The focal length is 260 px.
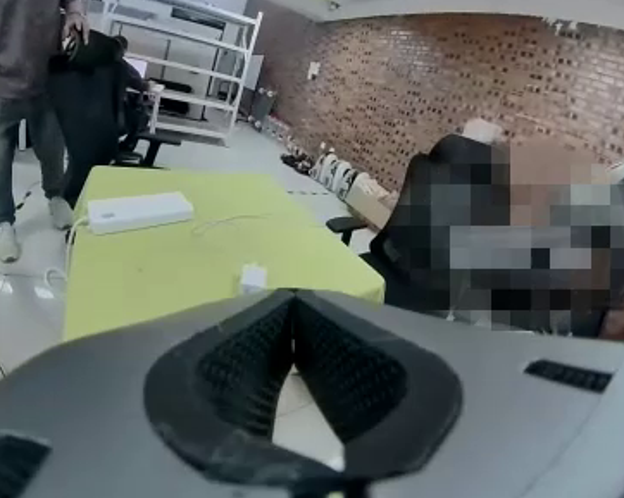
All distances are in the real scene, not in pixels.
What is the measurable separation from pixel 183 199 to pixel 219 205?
4.29 inches

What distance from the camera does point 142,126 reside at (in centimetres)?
184.5

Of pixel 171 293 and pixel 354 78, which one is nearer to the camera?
pixel 171 293

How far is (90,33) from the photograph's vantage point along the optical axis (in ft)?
1.956

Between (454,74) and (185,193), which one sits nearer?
(185,193)

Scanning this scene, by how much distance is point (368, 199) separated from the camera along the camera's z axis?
2.664 meters

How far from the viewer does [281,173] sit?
128.50 inches

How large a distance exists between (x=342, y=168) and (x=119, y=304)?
3.085m

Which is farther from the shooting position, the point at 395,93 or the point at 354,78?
the point at 354,78

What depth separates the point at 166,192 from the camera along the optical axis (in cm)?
62.5

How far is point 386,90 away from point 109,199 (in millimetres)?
3230

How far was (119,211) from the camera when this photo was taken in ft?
1.470

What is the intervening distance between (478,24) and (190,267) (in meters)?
3.142

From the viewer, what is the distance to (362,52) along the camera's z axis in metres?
2.909

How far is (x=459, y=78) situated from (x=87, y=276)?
3.032 metres

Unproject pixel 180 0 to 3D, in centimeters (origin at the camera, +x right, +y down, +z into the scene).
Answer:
(-166.4, -299.0, 200.2)

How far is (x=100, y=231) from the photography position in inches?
16.37

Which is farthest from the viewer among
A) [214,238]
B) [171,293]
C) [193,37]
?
[193,37]

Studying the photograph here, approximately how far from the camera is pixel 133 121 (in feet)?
5.683

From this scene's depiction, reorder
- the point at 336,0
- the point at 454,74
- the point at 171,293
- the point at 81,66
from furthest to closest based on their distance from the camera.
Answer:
the point at 336,0 → the point at 454,74 → the point at 81,66 → the point at 171,293

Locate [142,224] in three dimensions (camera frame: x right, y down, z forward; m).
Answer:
(-0.346, -0.032, 0.475)

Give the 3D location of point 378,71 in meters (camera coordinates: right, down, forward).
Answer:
(0.920, -2.220, 2.778)

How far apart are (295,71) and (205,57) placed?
1754 mm
